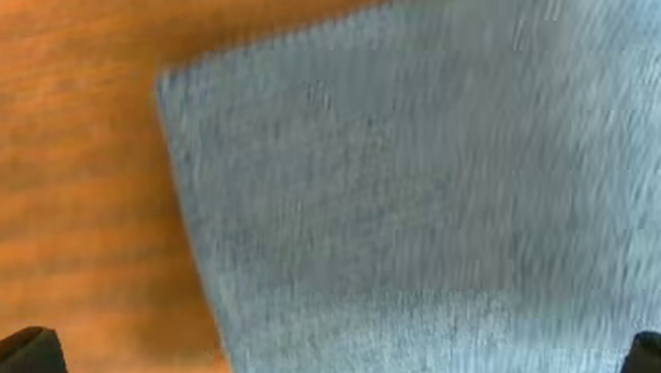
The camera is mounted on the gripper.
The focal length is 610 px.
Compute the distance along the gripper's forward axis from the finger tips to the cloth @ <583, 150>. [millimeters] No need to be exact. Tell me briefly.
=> Approx. 63 mm.
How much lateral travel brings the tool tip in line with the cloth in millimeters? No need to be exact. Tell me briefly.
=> 61 mm right, roughly.
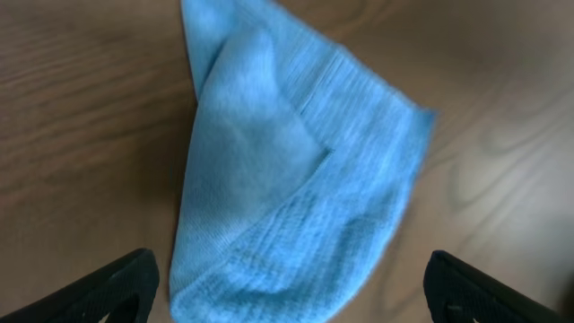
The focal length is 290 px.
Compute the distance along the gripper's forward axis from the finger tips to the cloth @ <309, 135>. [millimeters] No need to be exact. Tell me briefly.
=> Approx. 178 mm.
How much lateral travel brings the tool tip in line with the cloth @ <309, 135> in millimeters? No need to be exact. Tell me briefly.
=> 19 mm right, roughly.
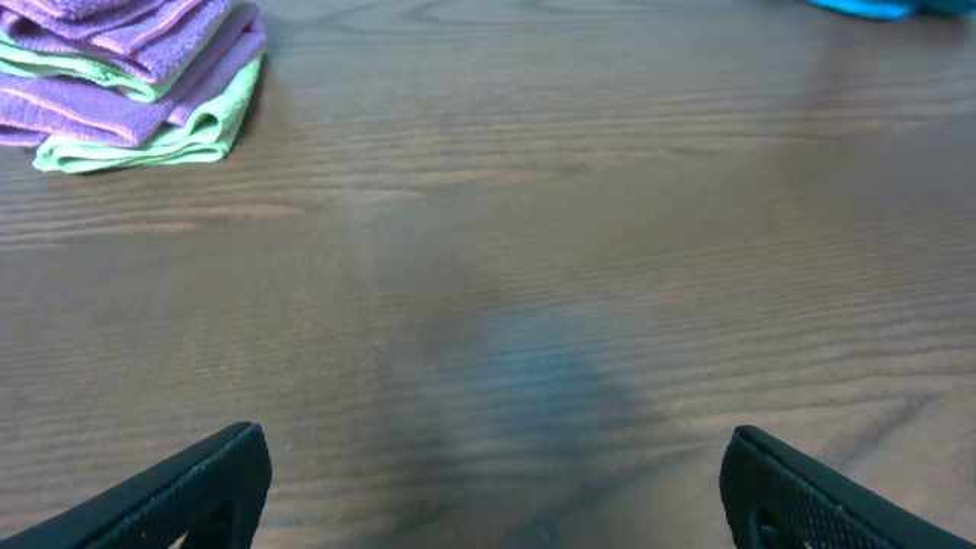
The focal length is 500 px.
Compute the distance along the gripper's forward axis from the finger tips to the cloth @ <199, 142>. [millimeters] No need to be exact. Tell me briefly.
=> Approx. 247 mm.
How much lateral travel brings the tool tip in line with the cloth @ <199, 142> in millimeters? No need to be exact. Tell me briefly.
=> 187 mm left, roughly.
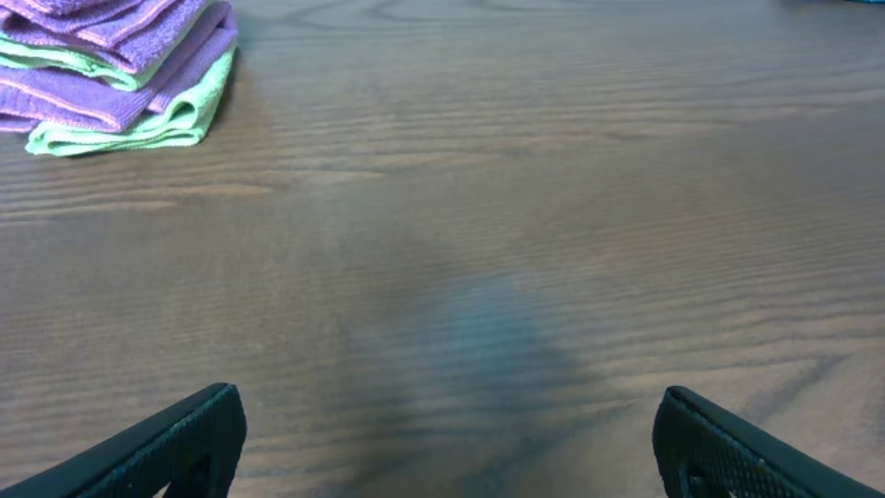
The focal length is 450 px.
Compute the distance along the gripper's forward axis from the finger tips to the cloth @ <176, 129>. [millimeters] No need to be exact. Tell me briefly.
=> Approx. 247 mm.
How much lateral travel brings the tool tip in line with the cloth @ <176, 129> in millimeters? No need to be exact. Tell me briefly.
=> 190 mm left, roughly.
